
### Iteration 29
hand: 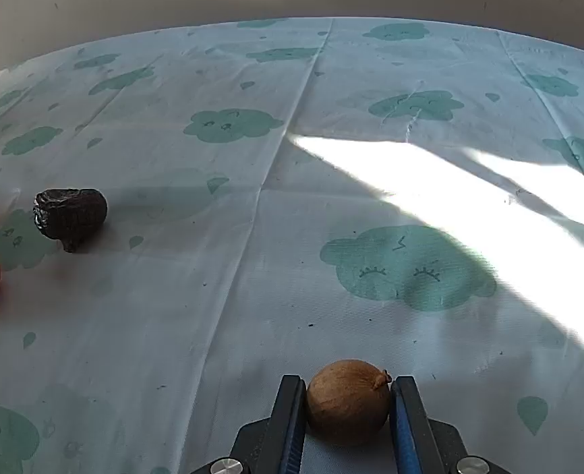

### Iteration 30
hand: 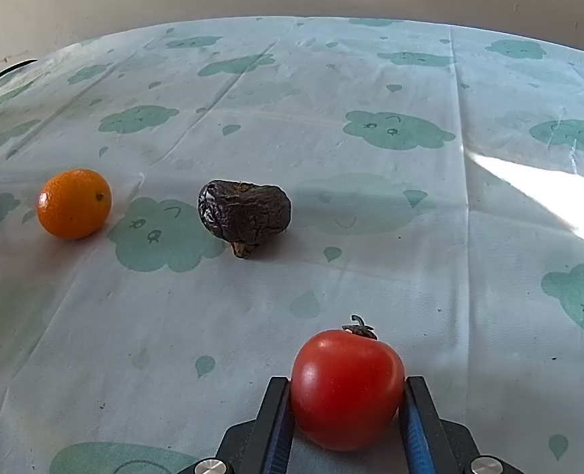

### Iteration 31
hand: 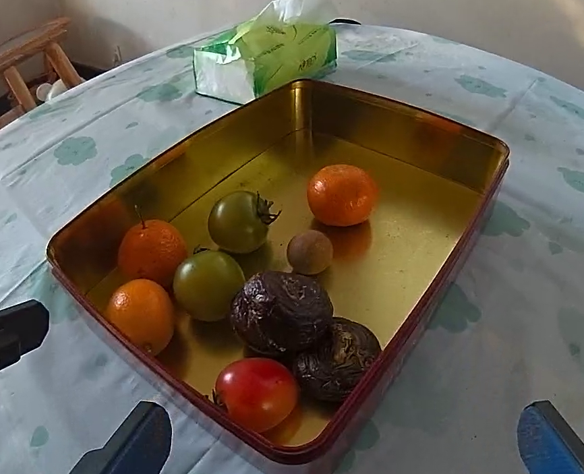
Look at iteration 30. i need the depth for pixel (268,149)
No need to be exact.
around 0.23 metres
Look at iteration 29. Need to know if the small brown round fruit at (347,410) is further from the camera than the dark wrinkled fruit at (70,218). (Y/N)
N
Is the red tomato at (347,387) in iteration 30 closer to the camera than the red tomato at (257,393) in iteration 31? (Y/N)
Y
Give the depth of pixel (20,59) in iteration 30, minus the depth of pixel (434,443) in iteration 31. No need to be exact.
0.71 metres
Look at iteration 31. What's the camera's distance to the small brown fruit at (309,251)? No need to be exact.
around 0.22 metres
